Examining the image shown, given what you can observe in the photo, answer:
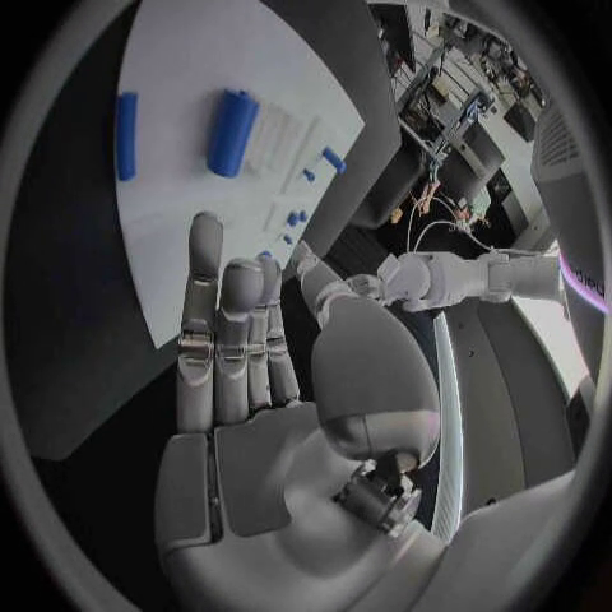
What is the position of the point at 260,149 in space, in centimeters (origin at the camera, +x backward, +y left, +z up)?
(-16.3, 4.6, 14.3)

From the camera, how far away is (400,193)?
1210 mm

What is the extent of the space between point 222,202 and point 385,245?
3.583 m

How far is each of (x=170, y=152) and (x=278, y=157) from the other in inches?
5.43

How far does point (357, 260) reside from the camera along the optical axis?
1.967 meters

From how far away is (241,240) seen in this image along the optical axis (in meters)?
0.266

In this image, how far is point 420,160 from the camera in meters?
1.001

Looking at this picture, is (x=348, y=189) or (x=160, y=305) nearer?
(x=160, y=305)

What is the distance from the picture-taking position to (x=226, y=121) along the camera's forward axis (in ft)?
0.316

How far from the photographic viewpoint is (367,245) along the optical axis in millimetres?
2407

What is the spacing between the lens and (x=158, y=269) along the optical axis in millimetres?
163

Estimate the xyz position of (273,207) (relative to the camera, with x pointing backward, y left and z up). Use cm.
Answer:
(-26.9, 4.6, 13.2)

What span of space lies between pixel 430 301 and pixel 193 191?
19.19 inches

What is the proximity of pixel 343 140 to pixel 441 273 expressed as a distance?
33.1 cm

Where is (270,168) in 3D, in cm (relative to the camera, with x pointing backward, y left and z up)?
(-20.1, 4.0, 14.7)

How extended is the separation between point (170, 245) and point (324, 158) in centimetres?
26.7

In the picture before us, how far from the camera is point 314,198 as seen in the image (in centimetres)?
35.2

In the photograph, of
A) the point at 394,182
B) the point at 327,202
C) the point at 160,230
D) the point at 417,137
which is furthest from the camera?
the point at 394,182

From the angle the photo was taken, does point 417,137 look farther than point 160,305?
Yes

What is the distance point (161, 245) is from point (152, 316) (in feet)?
0.339

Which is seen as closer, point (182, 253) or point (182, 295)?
point (182, 253)

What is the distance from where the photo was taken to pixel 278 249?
406 millimetres

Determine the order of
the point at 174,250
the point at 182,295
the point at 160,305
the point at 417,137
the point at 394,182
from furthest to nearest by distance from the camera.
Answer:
1. the point at 394,182
2. the point at 417,137
3. the point at 182,295
4. the point at 160,305
5. the point at 174,250
